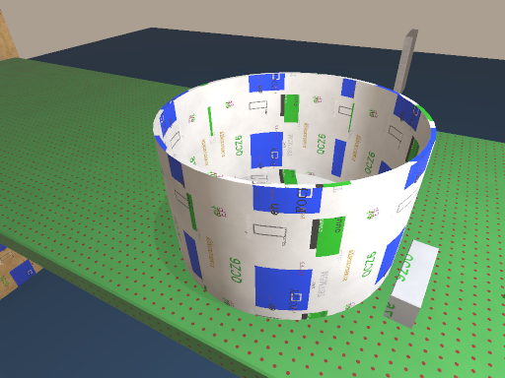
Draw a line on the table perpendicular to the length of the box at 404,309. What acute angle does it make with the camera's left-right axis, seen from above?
Roughly 34°.

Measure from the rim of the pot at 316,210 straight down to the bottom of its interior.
Roughly 0.144 meters.

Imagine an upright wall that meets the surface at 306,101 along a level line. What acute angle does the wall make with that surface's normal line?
Roughly 89°.

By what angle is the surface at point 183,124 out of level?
Roughly 89°.

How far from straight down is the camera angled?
Roughly 55°.

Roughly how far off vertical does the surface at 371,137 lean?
Roughly 1°.

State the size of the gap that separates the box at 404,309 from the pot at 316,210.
Roughly 0.009 meters.

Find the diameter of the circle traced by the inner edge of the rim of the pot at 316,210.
Roughly 0.246 meters.

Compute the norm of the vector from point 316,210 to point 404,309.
Roughly 0.137 meters.

